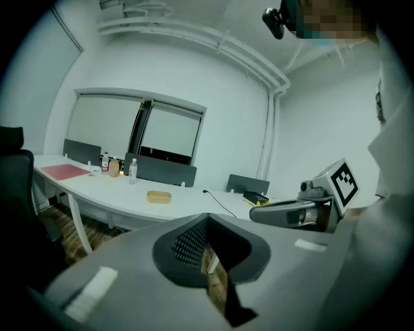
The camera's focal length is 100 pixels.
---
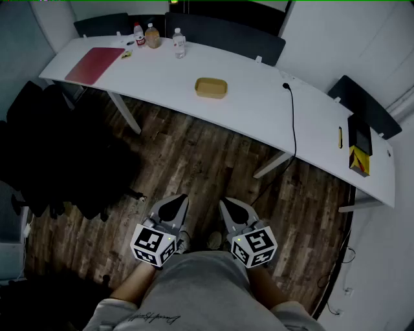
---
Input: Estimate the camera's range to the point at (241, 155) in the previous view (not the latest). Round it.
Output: 54 inches
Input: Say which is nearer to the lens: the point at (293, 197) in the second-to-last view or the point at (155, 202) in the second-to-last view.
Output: The point at (155, 202) in the second-to-last view
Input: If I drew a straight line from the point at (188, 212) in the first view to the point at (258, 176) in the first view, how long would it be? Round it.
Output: 52 inches
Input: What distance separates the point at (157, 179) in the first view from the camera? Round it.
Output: 39 inches
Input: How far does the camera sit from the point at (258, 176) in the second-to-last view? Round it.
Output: 58 inches
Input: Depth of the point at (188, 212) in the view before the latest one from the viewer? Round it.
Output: 23 inches
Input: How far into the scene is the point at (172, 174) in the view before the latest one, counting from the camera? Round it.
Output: 40 inches
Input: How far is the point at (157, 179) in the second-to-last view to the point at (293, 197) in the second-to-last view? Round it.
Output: 73 inches
